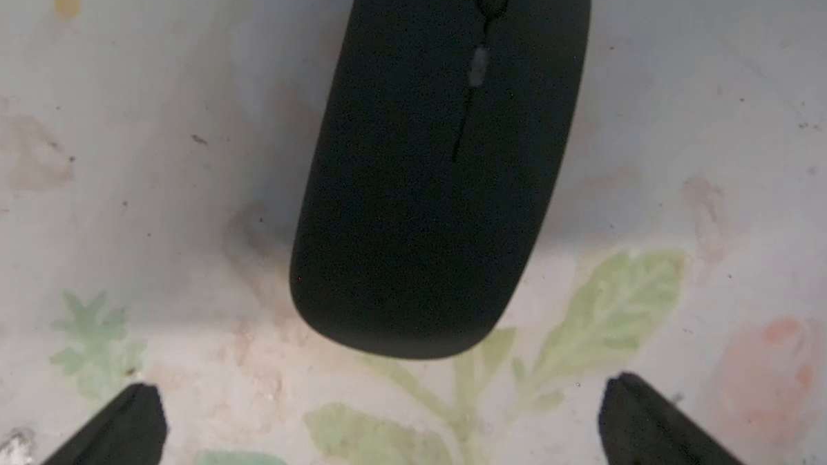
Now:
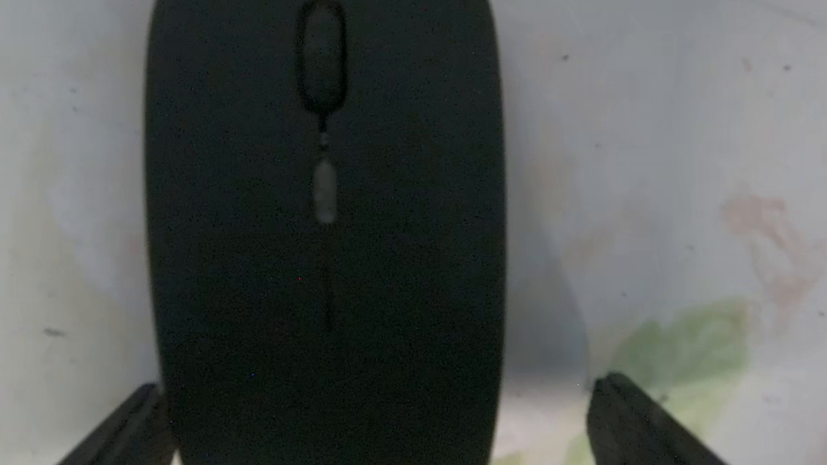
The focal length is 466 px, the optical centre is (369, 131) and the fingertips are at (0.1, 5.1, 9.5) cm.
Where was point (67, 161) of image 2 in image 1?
[253, 10]
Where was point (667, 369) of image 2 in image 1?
[626, 290]
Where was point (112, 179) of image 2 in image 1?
[282, 34]
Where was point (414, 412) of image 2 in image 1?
[480, 246]
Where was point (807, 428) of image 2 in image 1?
[705, 358]
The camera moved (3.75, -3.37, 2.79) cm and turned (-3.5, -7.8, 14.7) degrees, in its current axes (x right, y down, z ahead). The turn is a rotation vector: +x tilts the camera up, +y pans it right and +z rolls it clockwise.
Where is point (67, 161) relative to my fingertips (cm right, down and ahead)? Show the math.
Match in image 1: (253, 10)
Lens distortion: small
Corrected for the turn = (253, 10) rotated by (3.5, 7.8, -14.7) degrees = (287, 9)
Parallax in x = 287 - 67 = 220 px
Pixels from centre = 287 - 369 = -82 px
Depth = (focal length * move right - pixels from centre * move ahead) / parallax = (466 * 3.75 - (-82) * 2.79) / 220 = (1747.5 - (-228.78)) / 220 = 1976.28 / 220 = 9.0 cm
Right of the camera = (x - centre x) * depth / focal length = (67 - 369) * 9.0 / 466 = -5.8 cm
Down from the camera = (y - centre y) * depth / focal length = (161 - 131) * 9.0 / 466 = 0.6 cm
Offset = (right, down, depth) - fingertips = (-5.8, 0.6, 9.0) - (0.1, 5.1, 9.5) = (-5.9, -4.5, -0.5) cm
Between the fingers? no
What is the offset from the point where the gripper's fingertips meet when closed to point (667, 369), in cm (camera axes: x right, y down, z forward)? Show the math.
Match in image 1: (626, 290)
Lens distortion: small
Corrected for the turn = (626, 290) rotated by (3.5, 7.8, -14.7) degrees = (743, 189)
Parallax in y = 189 - 369 = -180 px
Pixels from centre = 189 - 131 = 58 px
Depth = (focal length * move down - pixels from centre * move ahead) / parallax = (466 * (-3.37) - 58 * 2.79) / (-180) = (-1570.42 - 161.82) / (-180) = -1732.24 / (-180) = 9.6 cm
Right of the camera ~ 6.1 cm
Down from the camera ~ 4.6 cm
Offset = (right, down, depth) - fingertips = (6.1, 4.6, 9.6) - (0.1, 5.1, 9.5) = (6.0, -0.5, 0.1) cm
Between the fingers? no
